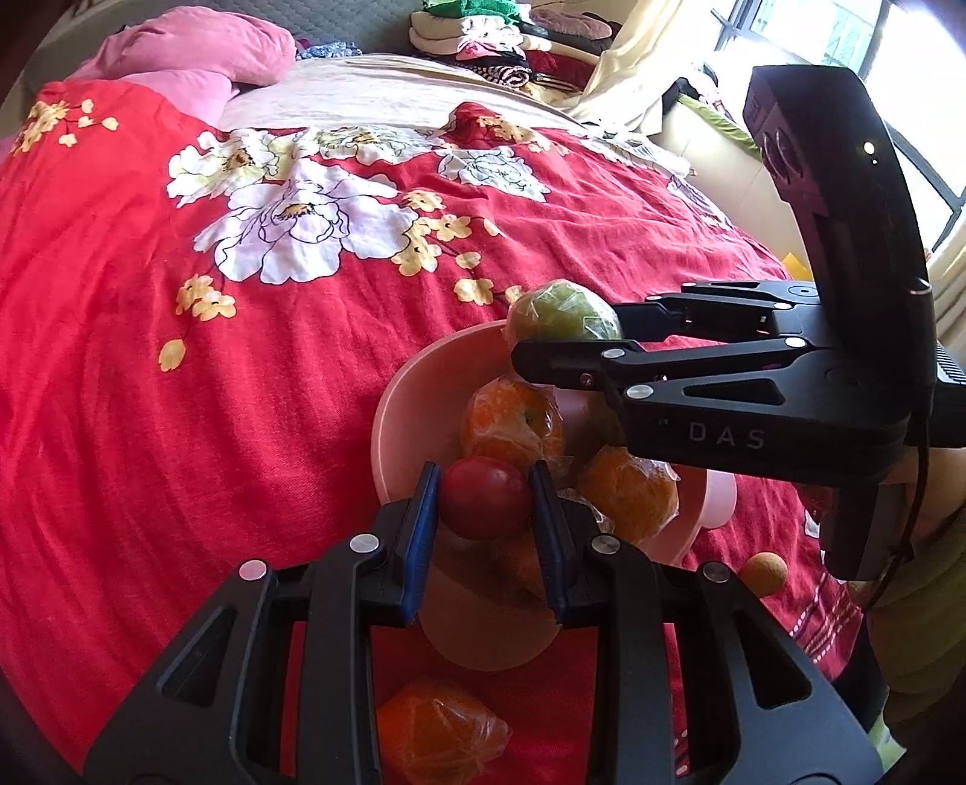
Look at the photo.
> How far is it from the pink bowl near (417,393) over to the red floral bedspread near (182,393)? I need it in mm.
105 millimetres or so.
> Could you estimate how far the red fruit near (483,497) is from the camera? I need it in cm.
Roughly 10.7 centimetres from the viewpoint.
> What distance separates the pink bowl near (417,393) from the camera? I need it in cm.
Somewhere near 14.5 centimetres.
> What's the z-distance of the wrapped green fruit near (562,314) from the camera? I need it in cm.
Its depth is about 14.1 centimetres.
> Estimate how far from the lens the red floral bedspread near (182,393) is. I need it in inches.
Somewhere near 4.7 inches.
